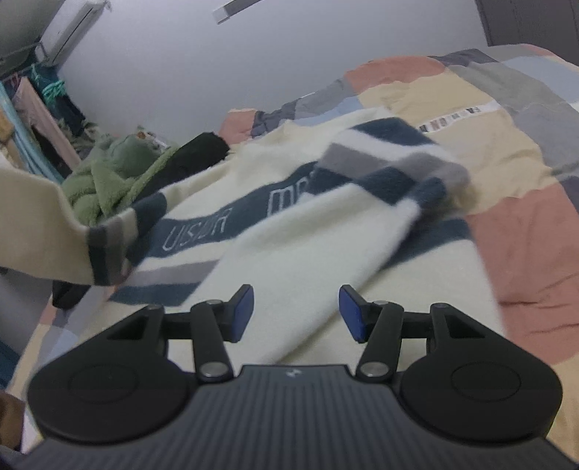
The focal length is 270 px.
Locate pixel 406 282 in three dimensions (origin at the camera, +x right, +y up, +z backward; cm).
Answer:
(8.7, -3.6, -18.9)

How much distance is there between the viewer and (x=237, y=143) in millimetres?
713

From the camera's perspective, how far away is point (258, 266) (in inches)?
10.66

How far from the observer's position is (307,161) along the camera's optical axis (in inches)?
13.71

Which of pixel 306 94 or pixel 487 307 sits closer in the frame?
pixel 487 307

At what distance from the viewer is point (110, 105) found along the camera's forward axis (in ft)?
5.601

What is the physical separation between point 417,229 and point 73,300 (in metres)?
0.758

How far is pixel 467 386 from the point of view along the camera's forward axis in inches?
1.76

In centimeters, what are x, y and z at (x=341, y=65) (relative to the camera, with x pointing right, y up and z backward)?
(30.1, 100.4, -137.8)

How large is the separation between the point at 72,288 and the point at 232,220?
0.523m

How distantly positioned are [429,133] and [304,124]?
1.015 feet

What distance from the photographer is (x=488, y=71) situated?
38.2cm

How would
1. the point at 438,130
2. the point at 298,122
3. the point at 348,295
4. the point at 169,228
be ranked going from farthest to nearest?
the point at 298,122 → the point at 169,228 → the point at 438,130 → the point at 348,295

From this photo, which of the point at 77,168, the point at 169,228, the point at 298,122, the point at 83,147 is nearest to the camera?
the point at 169,228

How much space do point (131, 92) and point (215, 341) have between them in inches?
89.03

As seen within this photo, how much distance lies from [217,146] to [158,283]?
1.520 ft

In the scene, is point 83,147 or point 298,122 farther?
point 83,147

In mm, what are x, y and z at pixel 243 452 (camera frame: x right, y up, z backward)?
(-8, -35, -33)

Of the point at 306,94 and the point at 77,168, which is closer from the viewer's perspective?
the point at 77,168

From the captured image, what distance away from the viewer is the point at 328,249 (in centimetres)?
24.1

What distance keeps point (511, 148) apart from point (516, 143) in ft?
0.047

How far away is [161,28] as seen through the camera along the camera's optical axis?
129.3 cm

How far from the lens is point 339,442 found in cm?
3.5
